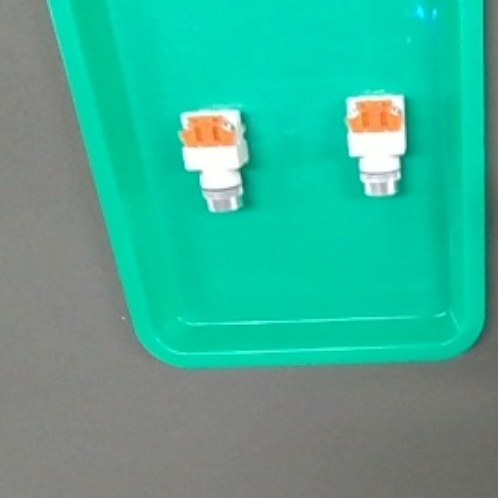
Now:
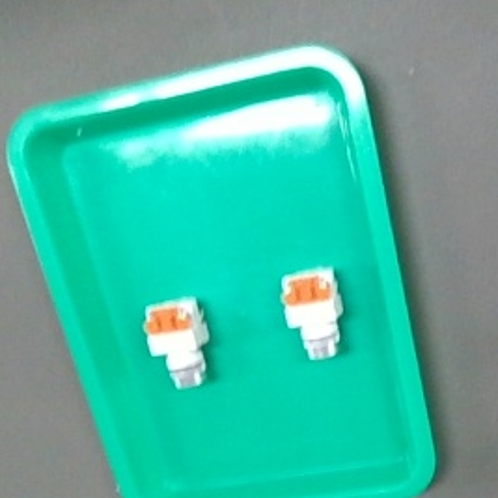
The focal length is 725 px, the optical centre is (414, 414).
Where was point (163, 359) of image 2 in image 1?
[197, 175]
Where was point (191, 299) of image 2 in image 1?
[235, 109]
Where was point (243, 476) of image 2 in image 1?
[268, 317]
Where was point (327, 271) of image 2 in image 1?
[397, 97]
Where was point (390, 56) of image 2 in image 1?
out of view
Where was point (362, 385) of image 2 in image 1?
[414, 231]
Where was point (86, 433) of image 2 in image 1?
[93, 252]
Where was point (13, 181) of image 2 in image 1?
out of view
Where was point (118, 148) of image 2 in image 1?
out of view
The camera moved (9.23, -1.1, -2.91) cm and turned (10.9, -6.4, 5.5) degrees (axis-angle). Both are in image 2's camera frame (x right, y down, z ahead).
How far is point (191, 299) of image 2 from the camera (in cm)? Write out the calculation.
In image 1: (235, 109)
Lens distortion: small
Without the rotation = (235, 109) rotated by (-10.9, 6.4, -5.5) degrees = (307, 279)
Parallax in x = 307 - 191 = 116 px
Pixels from centre = 307 - 414 = -107 px
Depth = (focal length * move right - pixels from centre * move ahead) / parallax = (725 * 9.23 - (-107) * (-2.91)) / 116 = (6691.75 - 311.37) / 116 = 6380.38 / 116 = 55.0 cm
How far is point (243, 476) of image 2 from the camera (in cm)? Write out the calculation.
In image 1: (268, 317)
Lens distortion: small
Without the rotation = (268, 317) rotated by (-10.9, 6.4, -5.5) degrees = (350, 466)
Parallax in x = 350 - 243 = 107 px
Pixels from centre = 350 - 414 = -64 px
Depth = (focal length * move right - pixels from centre * move ahead) / parallax = (725 * 9.23 - (-64) * (-2.91)) / 107 = (6691.75 - 186.24) / 107 = 6505.51 / 107 = 60.8 cm
